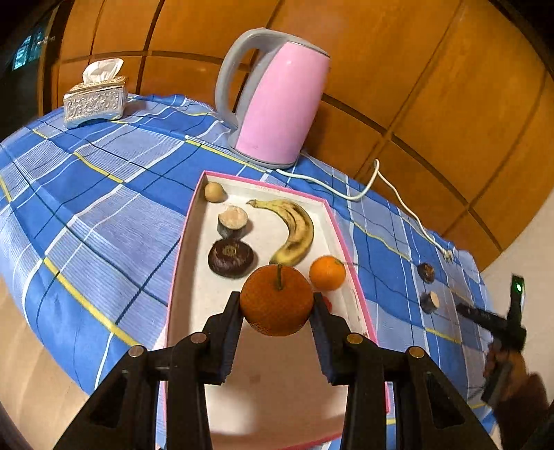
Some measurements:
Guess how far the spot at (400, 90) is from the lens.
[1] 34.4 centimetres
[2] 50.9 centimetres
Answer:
[1]
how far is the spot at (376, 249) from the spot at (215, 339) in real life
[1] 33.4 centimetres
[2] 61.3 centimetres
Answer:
[1]
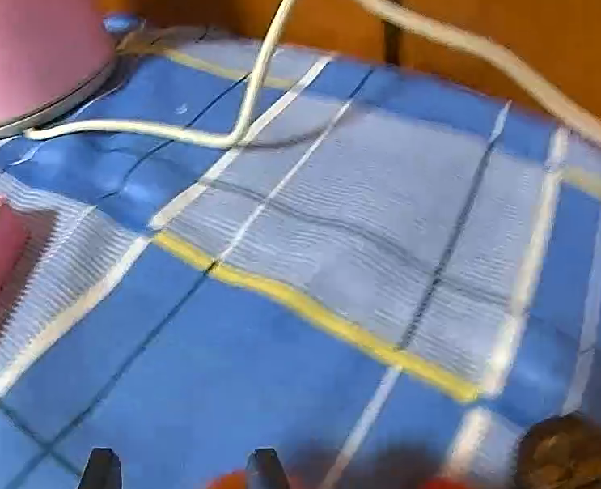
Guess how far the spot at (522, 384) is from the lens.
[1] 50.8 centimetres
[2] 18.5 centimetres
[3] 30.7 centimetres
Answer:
[2]
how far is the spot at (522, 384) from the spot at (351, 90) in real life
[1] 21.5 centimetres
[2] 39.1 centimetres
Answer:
[1]
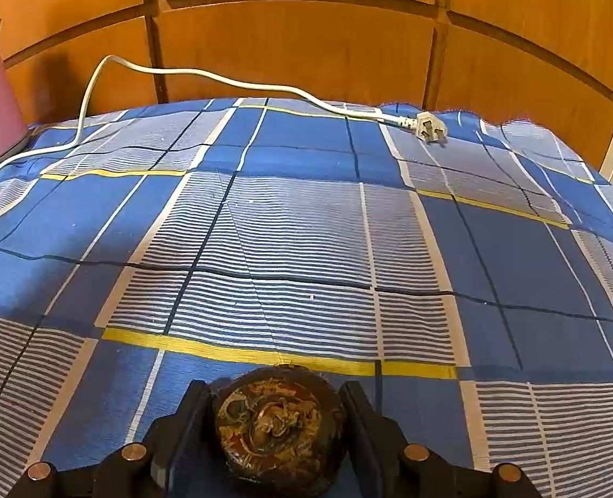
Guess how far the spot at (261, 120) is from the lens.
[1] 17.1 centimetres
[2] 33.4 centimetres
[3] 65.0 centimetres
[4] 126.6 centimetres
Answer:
[2]
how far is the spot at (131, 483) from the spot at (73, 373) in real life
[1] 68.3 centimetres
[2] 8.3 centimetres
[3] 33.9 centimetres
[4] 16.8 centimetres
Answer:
[2]
